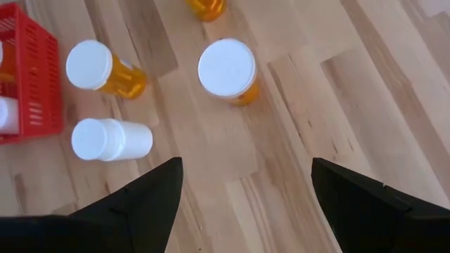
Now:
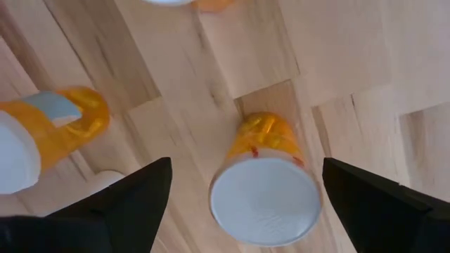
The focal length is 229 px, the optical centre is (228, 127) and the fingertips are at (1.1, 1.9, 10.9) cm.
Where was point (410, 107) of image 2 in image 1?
[325, 56]
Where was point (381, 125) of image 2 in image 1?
[310, 69]
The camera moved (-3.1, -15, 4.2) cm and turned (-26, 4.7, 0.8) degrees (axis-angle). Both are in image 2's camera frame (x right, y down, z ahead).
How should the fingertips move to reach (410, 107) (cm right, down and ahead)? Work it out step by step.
Match in image 1: (325, 56)
Lens distortion: small
With the camera's turn undone = (325, 56) rotated by (26, -4.7, -0.8) degrees = (327, -84)
Shift in y = -84 − 107 = -191 px
Pixels from centre = -84 − 127 = -211 px
Depth = (focal length × move down − pixels from centre × move ahead) / shift = (229 × (-15) − (-211) × 4.2) / (-191) = (-3435 − (-886.2)) / (-191) = -2548.8 / (-191) = 13.3 cm
Right of the camera ≈ 10.7 cm
Down from the camera ≈ -1.2 cm
From the fingertips = (right, down, depth) − fingertips = (10.7, -1.2, 13.3) − (1.1, 1.9, 10.9) = (9.6, -3.1, 2.4) cm
If I closed now, would that point be between the fingertips? no
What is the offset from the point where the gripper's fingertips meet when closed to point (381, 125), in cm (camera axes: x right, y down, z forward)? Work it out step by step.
Match in image 1: (310, 69)
Lens distortion: small
With the camera's turn undone = (310, 69) rotated by (26, -4.7, -0.8) degrees = (306, -64)
Shift in y = -64 − 125 = -189 px
Pixels from centre = -64 − 127 = -191 px
Depth = (focal length × move down − pixels from centre × move ahead) / shift = (229 × (-15) − (-191) × 4.2) / (-189) = (-3435 − (-802.2)) / (-189) = -2632.8 / (-189) = 13.9 cm
Right of the camera = (x − centre x) × depth / focal length = (381 − 228) × 13.9 / 229 = 9.3 cm
Down from the camera = (y − centre y) × depth / focal length = (125 − 127) × 13.9 / 229 = -0.1 cm
From the fingertips = (right, down, depth) − fingertips = (9.3, -0.1, 13.9) − (1.1, 1.9, 10.9) = (8.2, -2.0, 3.0) cm
If I closed now, would that point be between the fingertips? no
